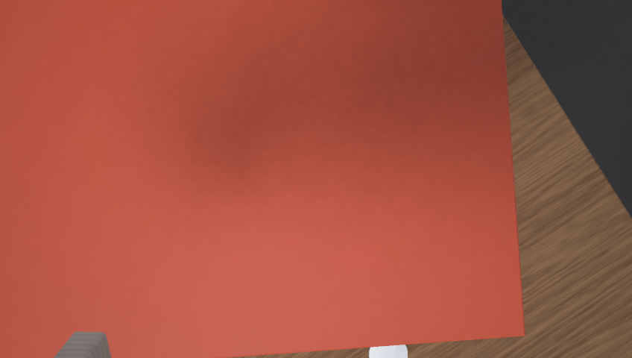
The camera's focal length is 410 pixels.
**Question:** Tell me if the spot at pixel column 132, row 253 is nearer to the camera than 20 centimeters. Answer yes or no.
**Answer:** yes

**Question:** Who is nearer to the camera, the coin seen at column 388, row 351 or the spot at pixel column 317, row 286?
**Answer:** That would be the spot at pixel column 317, row 286.

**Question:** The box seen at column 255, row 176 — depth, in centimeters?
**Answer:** 14.9 centimeters.

